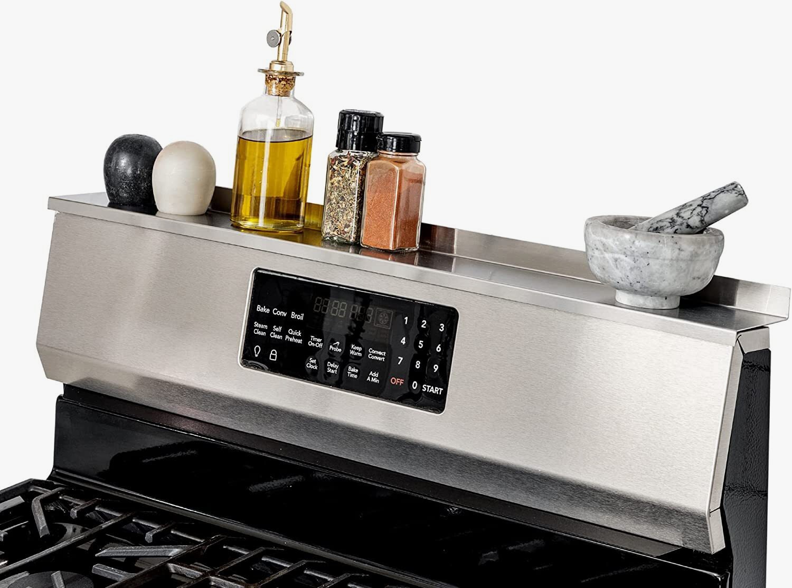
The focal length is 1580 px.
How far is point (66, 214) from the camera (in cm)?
157.5
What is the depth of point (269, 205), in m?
1.50
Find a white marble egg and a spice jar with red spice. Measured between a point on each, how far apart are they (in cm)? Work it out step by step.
White marble egg: at (184, 179), depth ≈ 153.7 cm
Spice jar with red spice: at (394, 194), depth ≈ 143.1 cm
Difference across the image ≈ 20.5 cm
Depth difference = 153.7 - 143.1 = 10.6 cm
Straight-line distance = √(difference across the image² + depth difference²) = √(20.5² + 10.6²) = 23.1 cm
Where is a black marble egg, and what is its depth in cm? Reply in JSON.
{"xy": [131, 170], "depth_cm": 155.6}
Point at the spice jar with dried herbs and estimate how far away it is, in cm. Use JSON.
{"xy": [348, 174], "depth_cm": 146.3}
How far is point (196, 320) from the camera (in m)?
1.51
